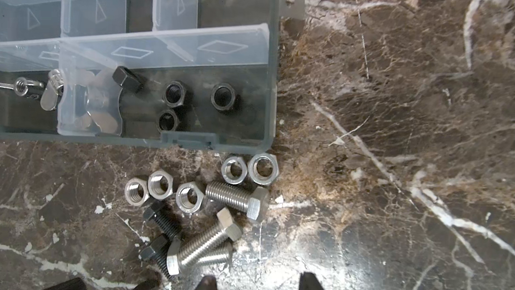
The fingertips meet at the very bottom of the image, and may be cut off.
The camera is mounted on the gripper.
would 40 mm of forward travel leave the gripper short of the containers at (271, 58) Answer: yes
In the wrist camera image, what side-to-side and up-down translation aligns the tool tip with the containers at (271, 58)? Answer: The move is 9 mm to the right and 74 mm up.
